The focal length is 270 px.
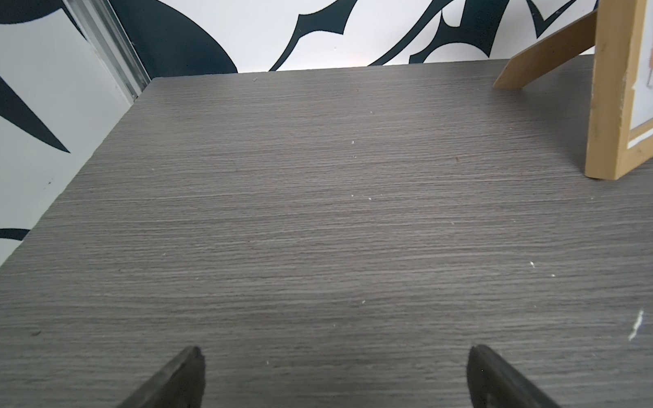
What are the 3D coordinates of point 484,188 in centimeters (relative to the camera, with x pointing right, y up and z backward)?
(12.5, 1.1, -21.4)

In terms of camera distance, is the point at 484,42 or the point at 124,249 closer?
the point at 124,249

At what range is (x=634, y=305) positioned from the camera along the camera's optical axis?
0.15m

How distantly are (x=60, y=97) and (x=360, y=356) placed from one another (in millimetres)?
420

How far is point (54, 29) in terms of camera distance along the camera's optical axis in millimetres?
318

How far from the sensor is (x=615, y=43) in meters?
0.18

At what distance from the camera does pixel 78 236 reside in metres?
0.21

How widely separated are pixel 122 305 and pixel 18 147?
9.53 inches

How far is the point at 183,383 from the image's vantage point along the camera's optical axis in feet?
0.27

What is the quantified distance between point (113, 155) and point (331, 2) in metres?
0.31

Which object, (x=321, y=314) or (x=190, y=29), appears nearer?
(x=321, y=314)

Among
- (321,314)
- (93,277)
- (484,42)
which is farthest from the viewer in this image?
(484,42)

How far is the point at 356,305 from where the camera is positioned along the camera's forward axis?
160 mm

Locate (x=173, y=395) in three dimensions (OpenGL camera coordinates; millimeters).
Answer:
(-44, -52, -79)

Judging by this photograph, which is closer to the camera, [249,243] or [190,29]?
[249,243]

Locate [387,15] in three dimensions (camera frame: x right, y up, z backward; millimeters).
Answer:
(83, 239, -374)

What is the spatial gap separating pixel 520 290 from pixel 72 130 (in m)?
0.47

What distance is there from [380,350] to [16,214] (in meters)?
0.37

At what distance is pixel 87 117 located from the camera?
0.35 metres

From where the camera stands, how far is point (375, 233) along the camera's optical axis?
0.19 meters

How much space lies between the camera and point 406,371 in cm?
13.7

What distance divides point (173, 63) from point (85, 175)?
0.23 metres

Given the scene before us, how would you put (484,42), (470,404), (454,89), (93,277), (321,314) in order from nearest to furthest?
(470,404) < (321,314) < (93,277) < (454,89) < (484,42)
